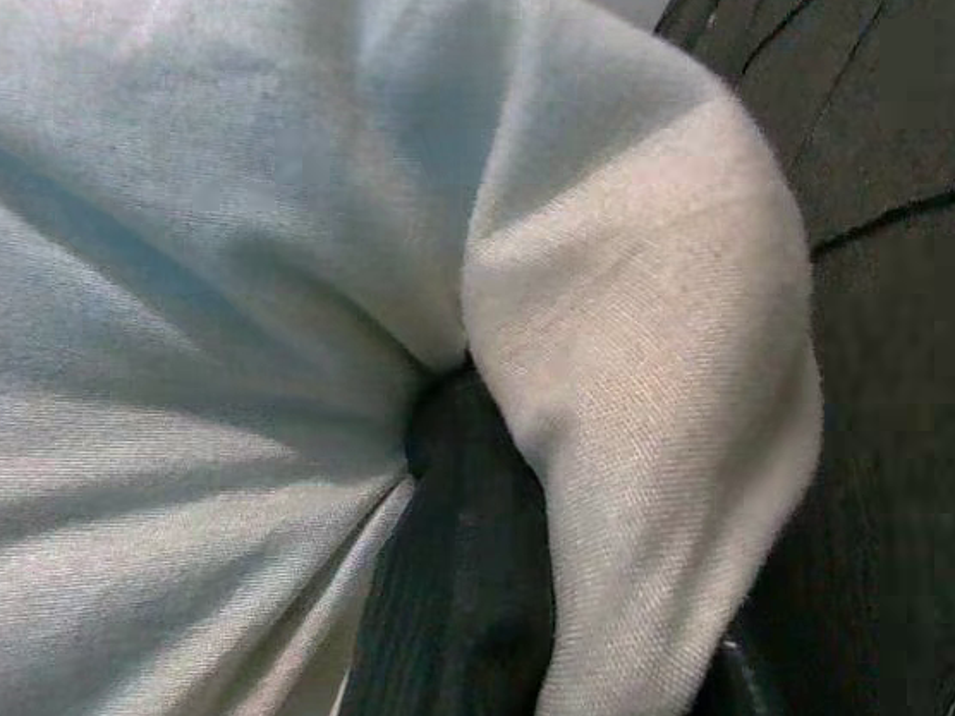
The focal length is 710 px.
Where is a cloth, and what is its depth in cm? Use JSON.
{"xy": [454, 637], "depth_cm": 5.4}
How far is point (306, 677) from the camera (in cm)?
9.0
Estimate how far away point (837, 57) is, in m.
0.34
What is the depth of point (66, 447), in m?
0.08
